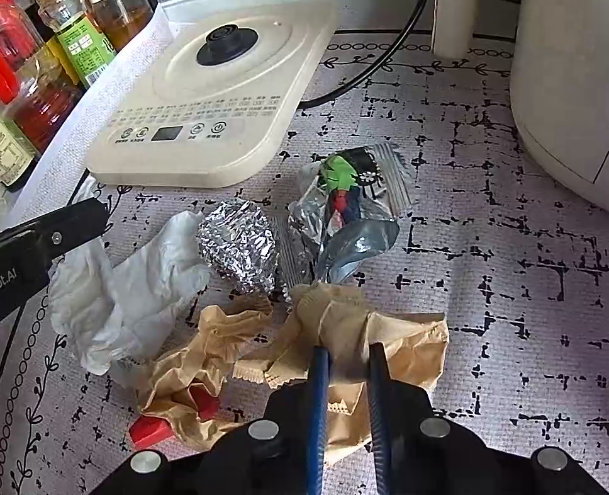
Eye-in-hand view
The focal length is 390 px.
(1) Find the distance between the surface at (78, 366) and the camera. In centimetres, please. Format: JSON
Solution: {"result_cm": 21.2}
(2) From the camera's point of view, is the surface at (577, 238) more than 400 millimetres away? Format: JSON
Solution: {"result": false}
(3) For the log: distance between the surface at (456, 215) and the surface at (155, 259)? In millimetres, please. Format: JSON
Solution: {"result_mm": 170}
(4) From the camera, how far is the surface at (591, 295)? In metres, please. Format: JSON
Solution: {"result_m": 0.158}
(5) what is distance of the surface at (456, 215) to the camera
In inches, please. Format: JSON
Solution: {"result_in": 7.9}
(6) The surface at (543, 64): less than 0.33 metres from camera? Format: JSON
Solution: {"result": true}
